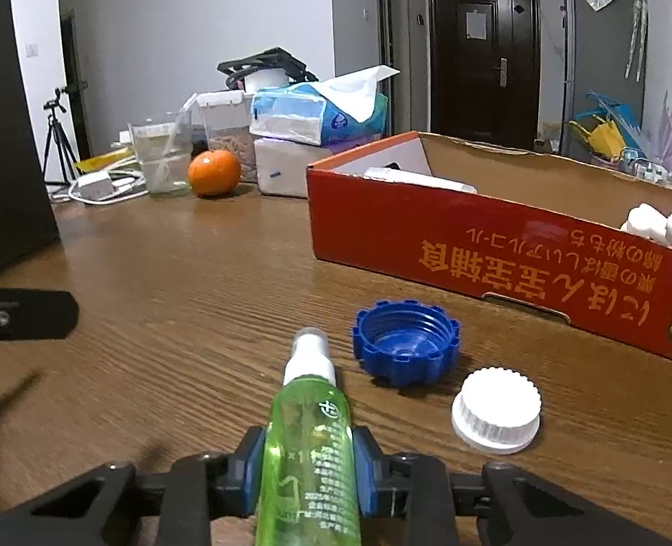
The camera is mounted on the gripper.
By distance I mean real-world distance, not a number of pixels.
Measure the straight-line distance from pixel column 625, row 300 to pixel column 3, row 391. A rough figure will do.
37cm.
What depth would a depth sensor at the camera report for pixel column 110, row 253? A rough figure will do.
37cm.
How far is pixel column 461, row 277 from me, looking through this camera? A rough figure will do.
27cm.
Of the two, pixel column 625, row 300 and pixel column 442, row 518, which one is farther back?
Pixel column 625, row 300.
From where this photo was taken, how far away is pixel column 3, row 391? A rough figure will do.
19cm.
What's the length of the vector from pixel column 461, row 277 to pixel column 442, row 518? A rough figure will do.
22cm.
